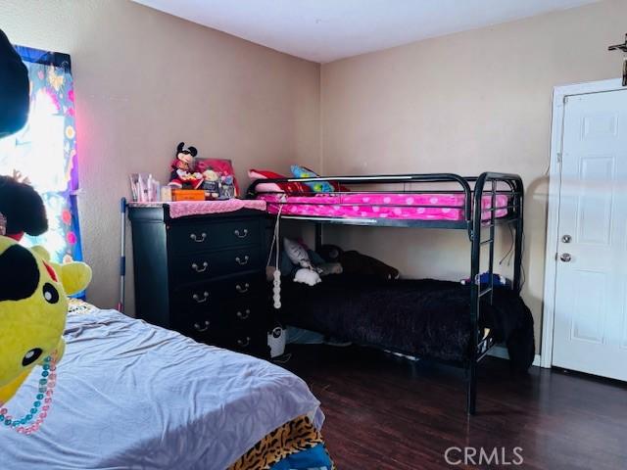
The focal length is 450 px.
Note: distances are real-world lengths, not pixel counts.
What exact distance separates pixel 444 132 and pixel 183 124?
6.56 feet

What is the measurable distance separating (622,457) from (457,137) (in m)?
2.32

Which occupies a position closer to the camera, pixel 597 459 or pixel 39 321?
pixel 39 321

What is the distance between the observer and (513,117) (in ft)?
10.7

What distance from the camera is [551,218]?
3.18 meters

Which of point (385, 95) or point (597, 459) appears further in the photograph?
point (385, 95)

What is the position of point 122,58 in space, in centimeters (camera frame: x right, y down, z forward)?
(-119, -110, 281)

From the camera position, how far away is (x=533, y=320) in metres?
3.27

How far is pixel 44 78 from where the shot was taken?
2410mm

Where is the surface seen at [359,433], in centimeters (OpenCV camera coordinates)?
(24, 105, 238)

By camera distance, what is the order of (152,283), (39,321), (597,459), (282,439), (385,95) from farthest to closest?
(385,95) > (152,283) > (597,459) > (282,439) > (39,321)

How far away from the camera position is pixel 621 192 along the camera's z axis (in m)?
2.91

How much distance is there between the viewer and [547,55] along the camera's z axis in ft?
10.2

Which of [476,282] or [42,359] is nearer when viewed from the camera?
[42,359]

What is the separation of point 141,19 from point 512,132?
8.75 feet

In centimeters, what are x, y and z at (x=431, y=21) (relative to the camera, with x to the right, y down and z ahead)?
(84, -152, 320)

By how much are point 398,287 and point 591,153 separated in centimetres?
158

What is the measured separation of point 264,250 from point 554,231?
2.04 metres

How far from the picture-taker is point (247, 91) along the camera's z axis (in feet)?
11.8

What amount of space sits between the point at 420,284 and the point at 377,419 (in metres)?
1.25

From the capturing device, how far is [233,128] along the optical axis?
11.5 ft

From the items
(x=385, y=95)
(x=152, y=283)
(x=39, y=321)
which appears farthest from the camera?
(x=385, y=95)

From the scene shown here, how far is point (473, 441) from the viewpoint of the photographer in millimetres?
2299
